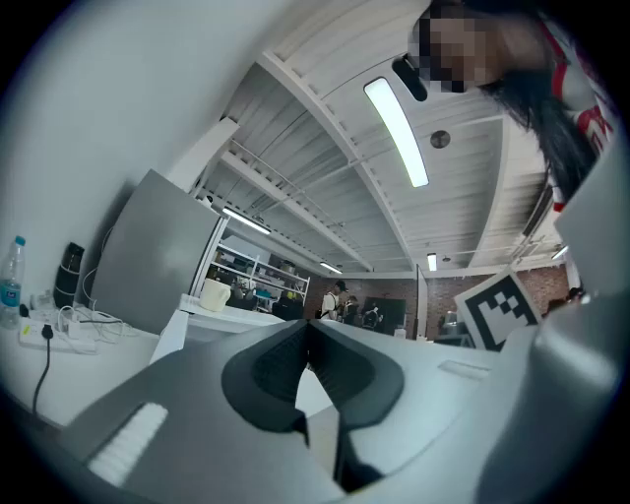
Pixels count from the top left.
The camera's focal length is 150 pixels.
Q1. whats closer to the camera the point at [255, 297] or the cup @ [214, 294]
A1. cup @ [214, 294]

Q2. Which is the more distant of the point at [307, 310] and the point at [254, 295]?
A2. point at [307, 310]

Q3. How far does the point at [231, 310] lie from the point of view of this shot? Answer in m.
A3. 0.51

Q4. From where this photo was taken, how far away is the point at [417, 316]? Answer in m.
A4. 1.20

